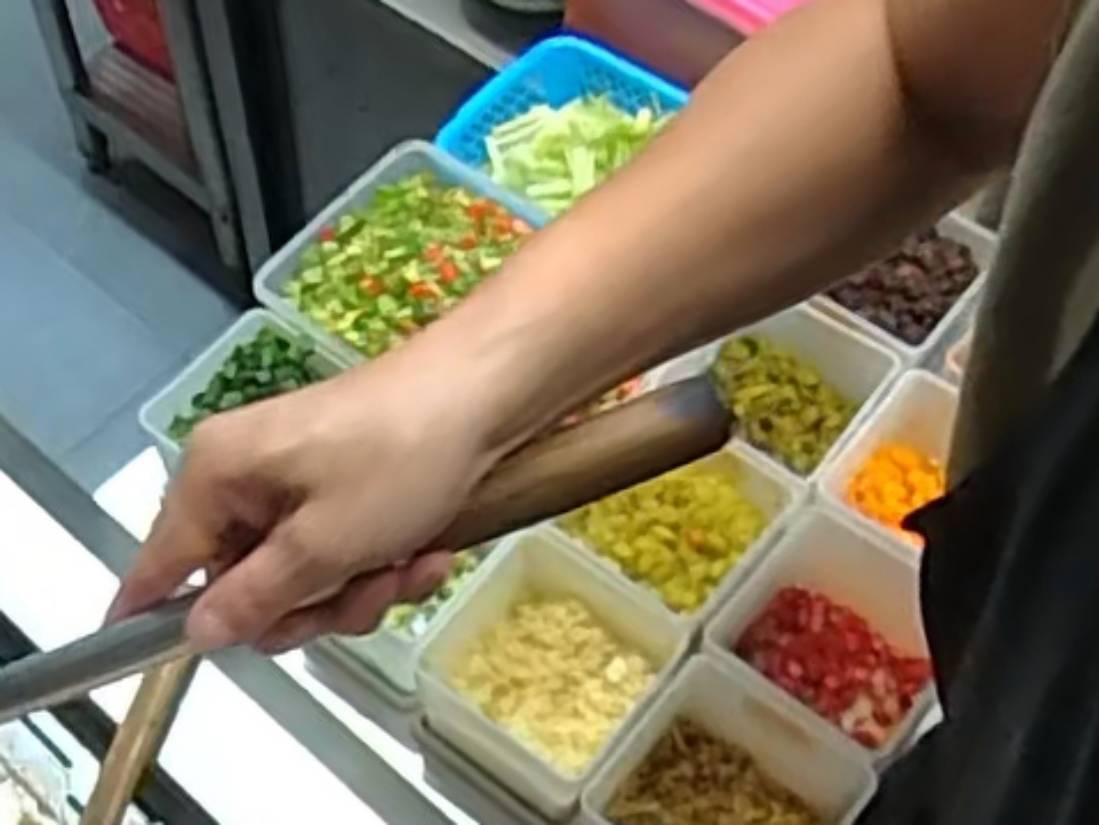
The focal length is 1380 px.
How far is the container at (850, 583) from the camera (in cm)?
80.3
